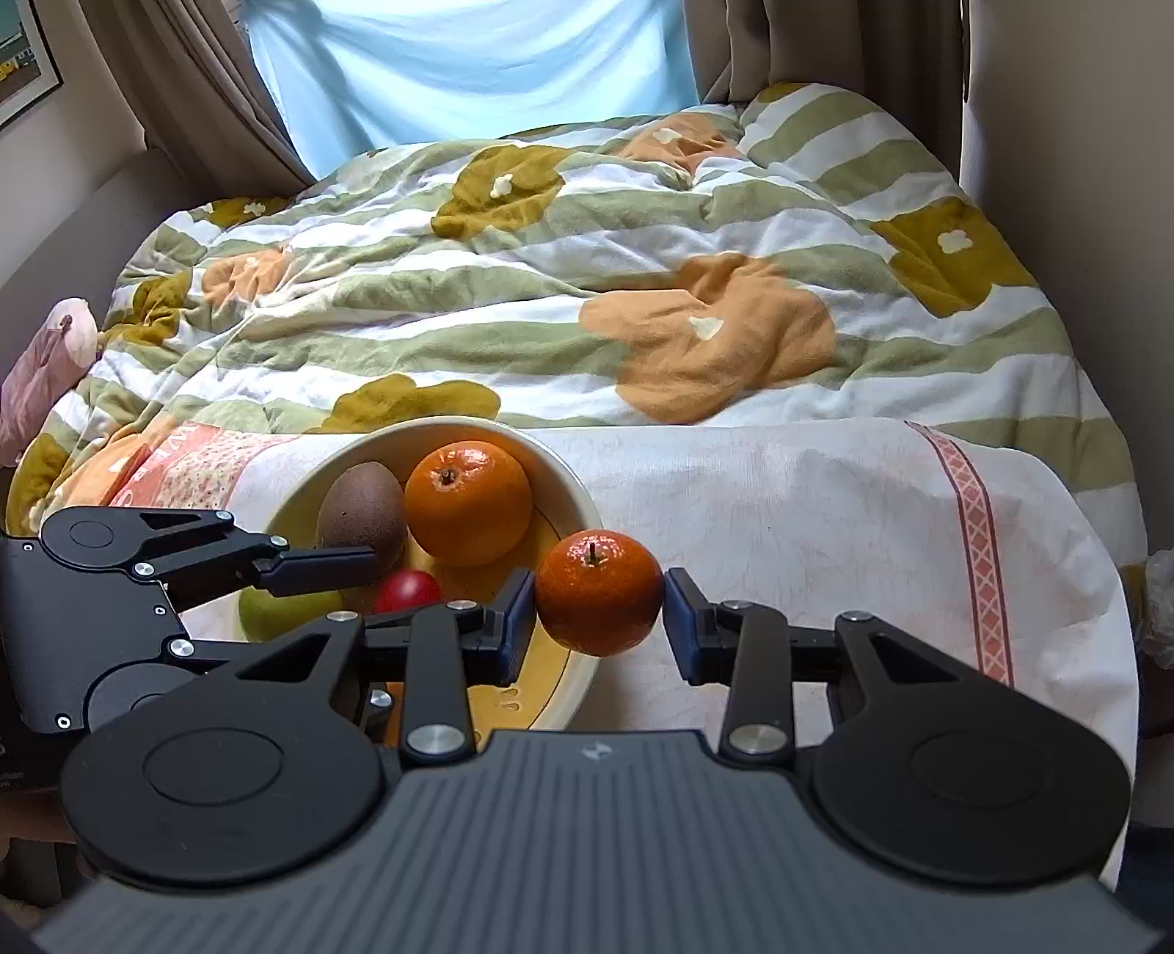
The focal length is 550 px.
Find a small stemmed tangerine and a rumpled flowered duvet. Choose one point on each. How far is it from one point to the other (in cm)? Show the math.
Small stemmed tangerine: pixel (599, 588), depth ≈ 12.7 cm
Rumpled flowered duvet: pixel (588, 294), depth ≈ 67.7 cm
Difference across the image ≈ 23.1 cm
Depth difference = 67.7 − 12.7 = 55.0 cm
Distance = √(difference across the image² + depth difference²) = √(23.1² + 55.0²) = 59.7 cm
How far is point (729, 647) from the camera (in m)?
0.095
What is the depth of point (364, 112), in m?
1.230
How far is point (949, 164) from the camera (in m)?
0.928
